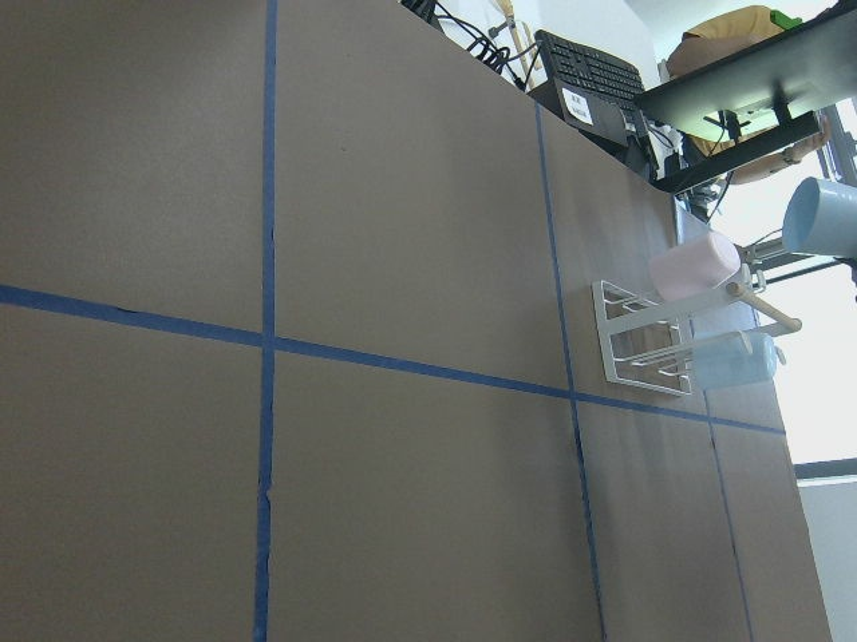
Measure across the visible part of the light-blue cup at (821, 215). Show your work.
True span ~ 7.3 cm
Edge pixels: (818, 255), (825, 180)
Span in pixels = sqrt((825 - 818)**2 + (255 - 180)**2) = 75 px
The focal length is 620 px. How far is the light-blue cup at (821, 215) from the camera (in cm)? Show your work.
Depth = focal length * true span / span in pixels = 620 * 7.3 / 75 = 60.3 cm
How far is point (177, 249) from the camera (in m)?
0.404
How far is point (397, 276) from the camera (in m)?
0.548
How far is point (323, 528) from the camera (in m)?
0.428
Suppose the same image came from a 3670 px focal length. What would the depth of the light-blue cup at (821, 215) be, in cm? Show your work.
Depth = focal length * true span / span in pixels = 3670 * 7.3 / 75 = 357.2 cm
